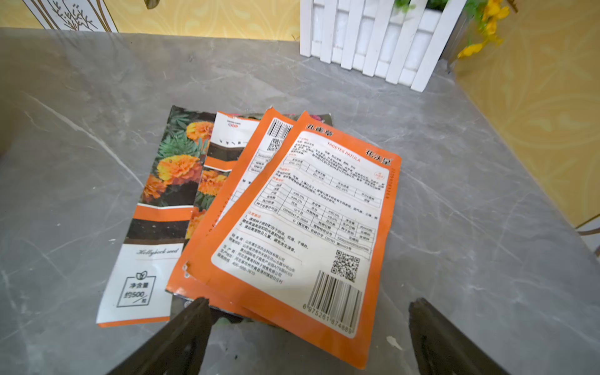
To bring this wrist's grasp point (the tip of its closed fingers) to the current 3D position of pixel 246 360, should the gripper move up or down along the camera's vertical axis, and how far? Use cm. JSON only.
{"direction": "down", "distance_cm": 4.7}

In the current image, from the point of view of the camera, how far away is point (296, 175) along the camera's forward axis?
0.181m

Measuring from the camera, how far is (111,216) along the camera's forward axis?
0.174 meters

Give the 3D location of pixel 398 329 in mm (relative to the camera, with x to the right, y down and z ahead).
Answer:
(63, 88, 141)

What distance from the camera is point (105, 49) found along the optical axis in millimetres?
326

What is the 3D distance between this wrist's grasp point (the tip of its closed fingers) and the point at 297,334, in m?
0.031

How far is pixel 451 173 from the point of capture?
22.1 centimetres

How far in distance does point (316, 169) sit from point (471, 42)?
30.8cm

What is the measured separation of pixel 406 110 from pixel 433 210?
0.142m

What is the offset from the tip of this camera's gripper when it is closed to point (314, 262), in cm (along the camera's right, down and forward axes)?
(0.6, -0.4, 4.7)

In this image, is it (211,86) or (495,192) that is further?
(211,86)

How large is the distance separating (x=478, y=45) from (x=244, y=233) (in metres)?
0.378

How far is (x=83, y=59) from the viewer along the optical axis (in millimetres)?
306

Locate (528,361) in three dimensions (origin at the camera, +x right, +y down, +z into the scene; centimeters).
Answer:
(14.4, 10.4, 13.5)

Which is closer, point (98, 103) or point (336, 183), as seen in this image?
point (336, 183)

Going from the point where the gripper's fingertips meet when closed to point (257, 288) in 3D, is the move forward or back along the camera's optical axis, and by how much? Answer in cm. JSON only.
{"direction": "forward", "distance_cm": 3.1}

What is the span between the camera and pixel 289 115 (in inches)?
10.06

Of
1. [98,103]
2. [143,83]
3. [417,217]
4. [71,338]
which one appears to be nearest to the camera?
[71,338]

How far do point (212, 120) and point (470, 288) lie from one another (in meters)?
0.262

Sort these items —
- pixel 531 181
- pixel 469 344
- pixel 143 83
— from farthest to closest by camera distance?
pixel 143 83, pixel 531 181, pixel 469 344

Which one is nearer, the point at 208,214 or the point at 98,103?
the point at 208,214

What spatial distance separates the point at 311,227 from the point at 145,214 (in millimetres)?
126

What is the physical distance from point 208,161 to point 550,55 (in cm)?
41.8

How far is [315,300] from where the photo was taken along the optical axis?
12.6 cm

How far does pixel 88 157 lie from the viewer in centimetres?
20.5

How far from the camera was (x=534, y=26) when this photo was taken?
27.5 cm

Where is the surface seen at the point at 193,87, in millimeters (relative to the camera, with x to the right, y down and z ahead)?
(-149, -127, 282)
